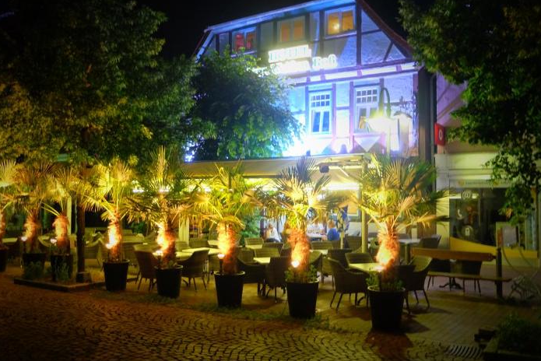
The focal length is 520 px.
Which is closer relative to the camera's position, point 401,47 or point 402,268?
point 402,268

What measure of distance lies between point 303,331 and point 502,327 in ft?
8.45

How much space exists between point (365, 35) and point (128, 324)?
14319mm

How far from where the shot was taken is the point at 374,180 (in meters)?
8.25

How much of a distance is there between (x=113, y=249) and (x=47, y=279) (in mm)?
1790

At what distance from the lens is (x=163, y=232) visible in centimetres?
1006

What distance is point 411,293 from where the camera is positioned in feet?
35.9

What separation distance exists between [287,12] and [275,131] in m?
4.93

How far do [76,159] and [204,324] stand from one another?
19.2 ft

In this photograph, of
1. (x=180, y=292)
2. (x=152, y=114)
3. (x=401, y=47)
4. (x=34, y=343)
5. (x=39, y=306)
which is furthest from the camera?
(x=401, y=47)

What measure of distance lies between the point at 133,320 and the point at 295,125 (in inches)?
492

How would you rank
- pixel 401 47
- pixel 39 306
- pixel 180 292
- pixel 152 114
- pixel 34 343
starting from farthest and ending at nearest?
pixel 401 47, pixel 152 114, pixel 180 292, pixel 39 306, pixel 34 343

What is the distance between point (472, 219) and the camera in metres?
16.6

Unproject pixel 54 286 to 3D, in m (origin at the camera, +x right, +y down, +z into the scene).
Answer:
(-4.60, 2.26, 10.86)

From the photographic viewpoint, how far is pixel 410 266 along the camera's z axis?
9.13m

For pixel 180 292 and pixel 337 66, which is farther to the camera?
pixel 337 66

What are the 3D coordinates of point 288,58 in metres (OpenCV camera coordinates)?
(0.69, -4.72, 20.09)

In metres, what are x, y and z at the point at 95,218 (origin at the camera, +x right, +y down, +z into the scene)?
(-8.99, 1.94, 26.28)

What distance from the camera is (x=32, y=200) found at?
1226 centimetres

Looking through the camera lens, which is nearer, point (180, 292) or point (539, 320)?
point (539, 320)

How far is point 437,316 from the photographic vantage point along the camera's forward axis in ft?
28.6

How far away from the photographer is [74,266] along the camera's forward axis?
14.6 meters

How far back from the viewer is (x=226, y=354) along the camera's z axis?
626 centimetres
